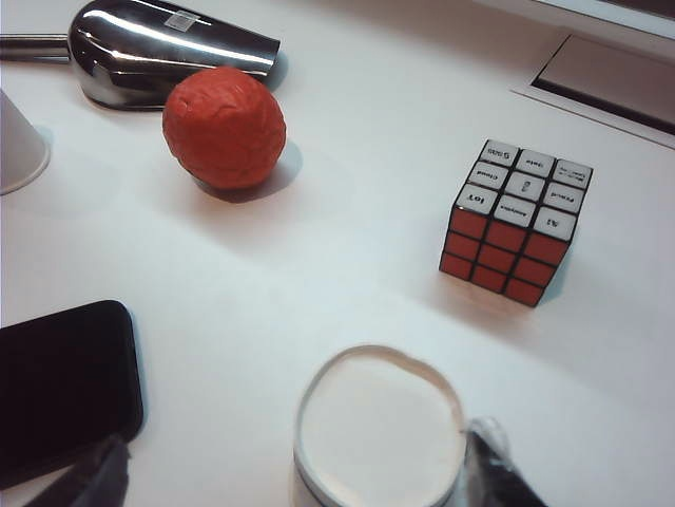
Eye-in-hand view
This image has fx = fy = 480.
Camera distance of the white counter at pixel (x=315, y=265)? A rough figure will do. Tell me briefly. Roughly 0.29m.
